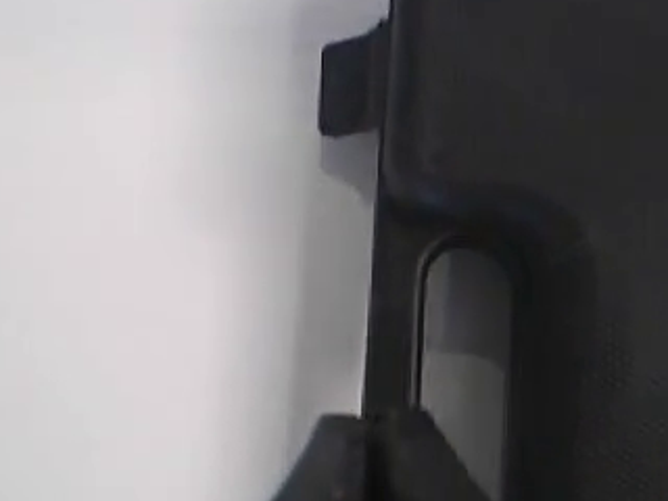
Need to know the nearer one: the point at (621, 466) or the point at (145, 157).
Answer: the point at (621, 466)
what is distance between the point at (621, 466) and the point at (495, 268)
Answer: ~8.2 centimetres
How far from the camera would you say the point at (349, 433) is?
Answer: ~11.0 centimetres
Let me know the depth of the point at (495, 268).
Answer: ~30.1 centimetres
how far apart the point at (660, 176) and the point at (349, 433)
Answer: ~16.3 centimetres
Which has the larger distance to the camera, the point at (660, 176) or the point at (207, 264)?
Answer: the point at (207, 264)
